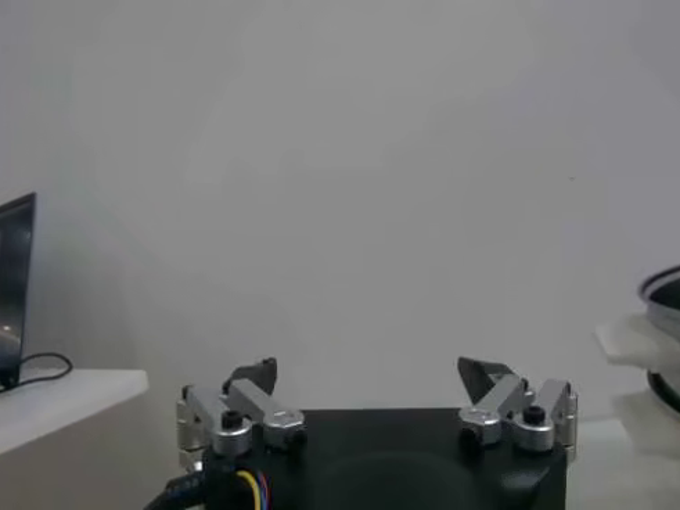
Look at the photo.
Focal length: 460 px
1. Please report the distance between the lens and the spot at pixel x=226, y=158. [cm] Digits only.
71.3
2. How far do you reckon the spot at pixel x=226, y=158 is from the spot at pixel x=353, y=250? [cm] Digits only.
24.6
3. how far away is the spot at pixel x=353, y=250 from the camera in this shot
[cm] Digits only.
67.2
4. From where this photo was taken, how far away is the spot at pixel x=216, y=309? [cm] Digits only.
73.3
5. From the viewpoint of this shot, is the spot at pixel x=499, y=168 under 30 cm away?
no
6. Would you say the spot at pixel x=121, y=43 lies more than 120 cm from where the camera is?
no
